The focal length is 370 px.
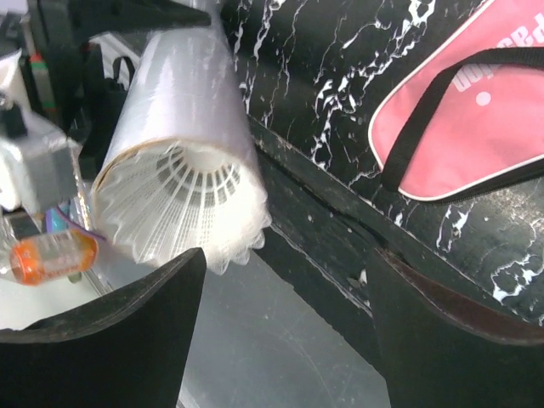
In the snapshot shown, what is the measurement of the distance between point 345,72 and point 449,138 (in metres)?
0.125

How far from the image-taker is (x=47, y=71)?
0.201 meters

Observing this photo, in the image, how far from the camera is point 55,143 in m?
0.177

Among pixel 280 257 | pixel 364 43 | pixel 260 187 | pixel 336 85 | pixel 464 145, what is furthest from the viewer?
pixel 280 257

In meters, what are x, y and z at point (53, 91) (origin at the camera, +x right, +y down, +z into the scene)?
(-0.121, -0.063, 0.209)

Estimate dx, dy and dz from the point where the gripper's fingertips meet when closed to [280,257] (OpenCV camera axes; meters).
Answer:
(0.007, 0.047, 0.314)

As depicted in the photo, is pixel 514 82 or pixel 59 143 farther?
pixel 514 82

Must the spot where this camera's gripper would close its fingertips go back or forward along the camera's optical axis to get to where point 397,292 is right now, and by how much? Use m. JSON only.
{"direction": "back", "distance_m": 0.044}

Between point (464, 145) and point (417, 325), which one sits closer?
point (417, 325)

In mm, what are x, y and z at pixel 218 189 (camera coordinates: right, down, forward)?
(-24, -7, 173)

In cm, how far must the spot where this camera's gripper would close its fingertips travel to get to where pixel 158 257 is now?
5.3

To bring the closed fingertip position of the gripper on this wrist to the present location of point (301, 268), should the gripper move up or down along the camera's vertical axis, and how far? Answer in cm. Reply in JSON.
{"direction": "down", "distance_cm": 5.6}

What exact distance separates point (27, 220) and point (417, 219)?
0.949 metres

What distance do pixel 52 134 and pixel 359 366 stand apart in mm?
381

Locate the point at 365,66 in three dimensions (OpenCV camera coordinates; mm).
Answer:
(88, -129, 343)

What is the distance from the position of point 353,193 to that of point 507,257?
151 millimetres

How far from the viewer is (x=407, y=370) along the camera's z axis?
96mm

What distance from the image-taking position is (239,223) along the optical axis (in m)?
0.159

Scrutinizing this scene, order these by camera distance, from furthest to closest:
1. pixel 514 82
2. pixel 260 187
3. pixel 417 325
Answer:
pixel 514 82, pixel 260 187, pixel 417 325

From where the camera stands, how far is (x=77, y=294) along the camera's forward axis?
2.499 metres

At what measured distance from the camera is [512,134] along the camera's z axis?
10.27 inches

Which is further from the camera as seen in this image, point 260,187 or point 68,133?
point 68,133

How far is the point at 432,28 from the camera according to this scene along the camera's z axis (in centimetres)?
29.7

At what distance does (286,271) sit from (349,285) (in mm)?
90

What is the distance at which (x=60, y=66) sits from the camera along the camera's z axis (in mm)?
213

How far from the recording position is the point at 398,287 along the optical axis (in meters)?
0.103
